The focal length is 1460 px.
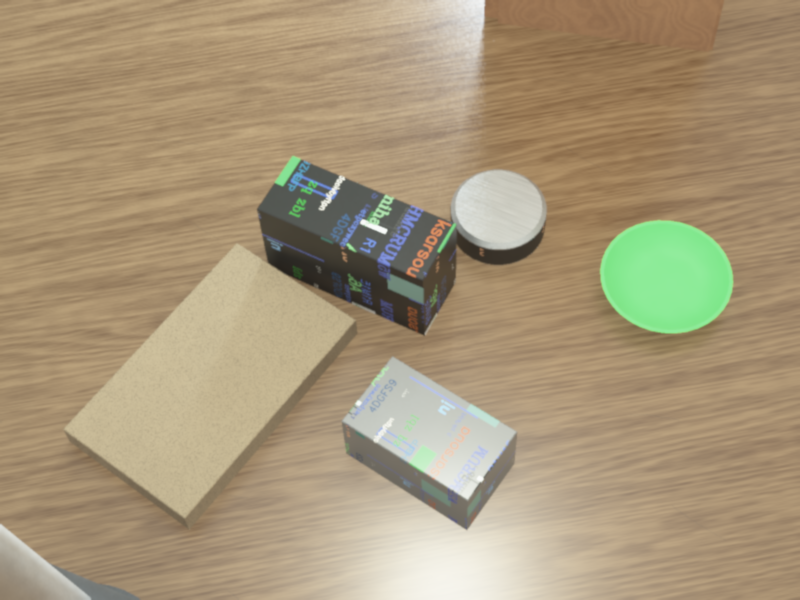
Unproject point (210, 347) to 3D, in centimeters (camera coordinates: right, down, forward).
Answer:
(-16.1, 4.0, 124.3)

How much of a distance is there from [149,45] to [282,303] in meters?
0.345

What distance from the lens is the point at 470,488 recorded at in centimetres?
113.0

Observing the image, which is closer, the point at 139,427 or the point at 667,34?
the point at 139,427

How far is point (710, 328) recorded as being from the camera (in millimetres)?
1267

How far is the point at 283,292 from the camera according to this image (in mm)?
1268

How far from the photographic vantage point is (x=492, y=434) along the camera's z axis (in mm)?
1152

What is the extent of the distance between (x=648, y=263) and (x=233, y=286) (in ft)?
1.202

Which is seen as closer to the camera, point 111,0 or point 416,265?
point 416,265

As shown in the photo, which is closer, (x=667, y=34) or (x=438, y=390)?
(x=438, y=390)

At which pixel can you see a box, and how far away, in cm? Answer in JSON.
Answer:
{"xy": [359, 244], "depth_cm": 120.8}

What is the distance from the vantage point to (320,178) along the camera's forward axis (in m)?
1.242

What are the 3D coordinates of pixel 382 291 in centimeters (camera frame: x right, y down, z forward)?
(-1.5, -0.7, 124.0)

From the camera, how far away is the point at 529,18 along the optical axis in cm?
143.0

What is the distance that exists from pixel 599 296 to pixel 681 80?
256 mm

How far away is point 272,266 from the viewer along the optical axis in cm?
128.2

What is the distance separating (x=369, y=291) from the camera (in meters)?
1.252

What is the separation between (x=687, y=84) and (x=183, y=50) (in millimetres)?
491
